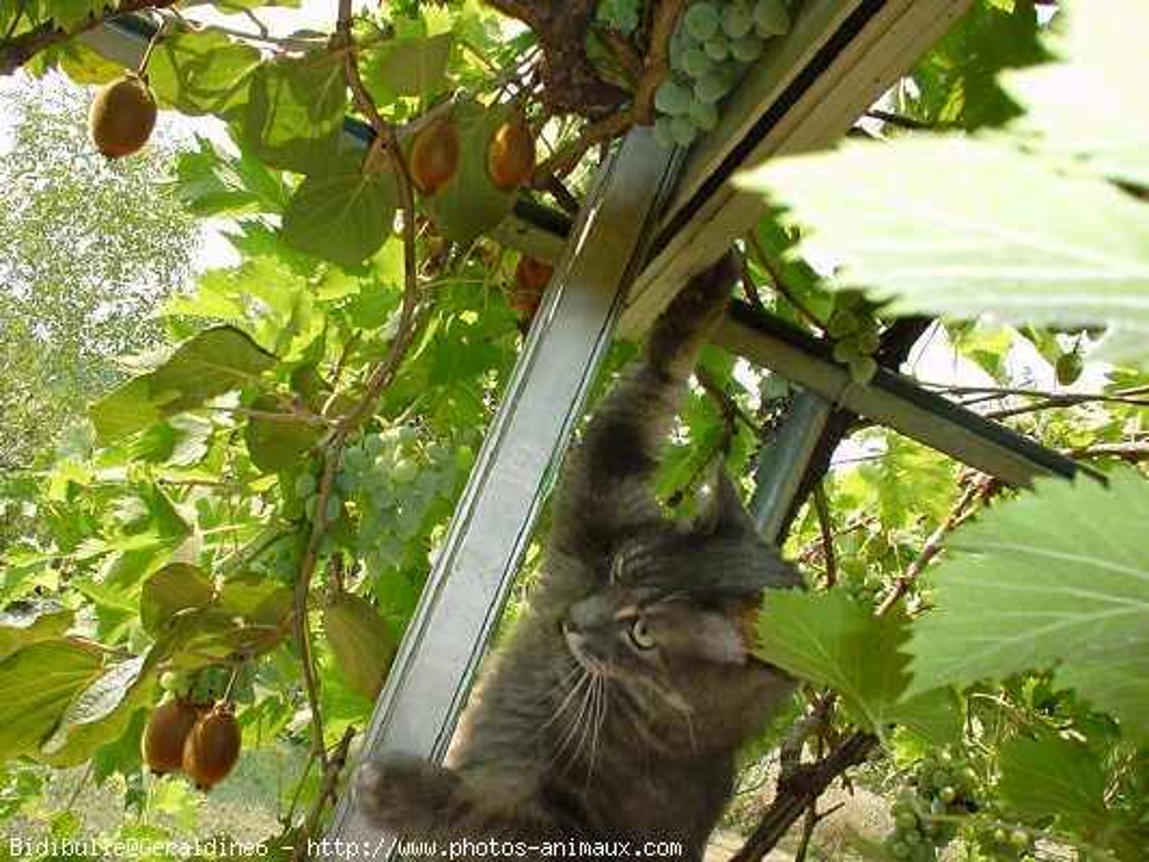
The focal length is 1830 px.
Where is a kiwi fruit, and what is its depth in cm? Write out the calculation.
Position in the image: (212, 746)
Edges: (199, 787), (227, 703)
Span in the image = √((227 − 199)² + (787 − 703)²) = 89 px
Physical span ≈ 5.8 cm
Depth = focal length × physical span ÷ span in the image = 1830 × 5.8 ÷ 89 = 119.3 cm
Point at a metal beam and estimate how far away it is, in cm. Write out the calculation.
Position in the image: (516, 466)
Edges: (361, 841), (652, 143)
Span in the image = √((652 − 361)² + (841 − 143)²) = 756 px
Physical span ≈ 44.5 cm
Depth = focal length × physical span ÷ span in the image = 1830 × 44.5 ÷ 756 = 107.7 cm
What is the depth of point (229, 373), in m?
1.214
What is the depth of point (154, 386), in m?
1.209
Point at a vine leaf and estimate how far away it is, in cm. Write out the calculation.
Position in the image: (852, 660)
Edges: (766, 600), (958, 731)
Span in the image = √((958 − 766)² + (731 − 600)²) = 232 px
Physical span ≈ 11.8 cm
Depth = focal length × physical span ÷ span in the image = 1830 × 11.8 ÷ 232 = 93.1 cm
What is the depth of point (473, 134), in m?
1.180
